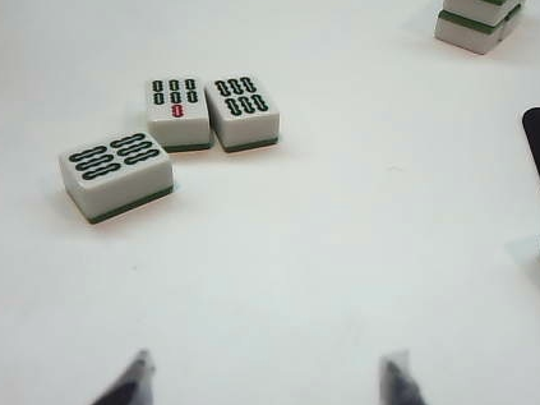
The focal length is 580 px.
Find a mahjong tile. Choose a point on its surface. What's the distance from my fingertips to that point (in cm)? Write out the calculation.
Where the fingertips would meet: pixel (264, 386), depth ≈ 9.5 cm
Mahjong tile: pixel (115, 174), depth ≈ 26.7 cm
Forward = object depth − fingertip depth = 26.7 − 9.5 = 17.2 cm
Right of the fingertips ≈ -8.5 cm
Down from the fingertips ≈ -2.8 cm
Straight-line distance = √(forward² + right² + down²) = √(17.2² + (-8.5)² + (-2.8)²) = 19.4 cm
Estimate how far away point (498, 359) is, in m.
0.234
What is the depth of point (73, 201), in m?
0.281
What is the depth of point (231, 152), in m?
0.322
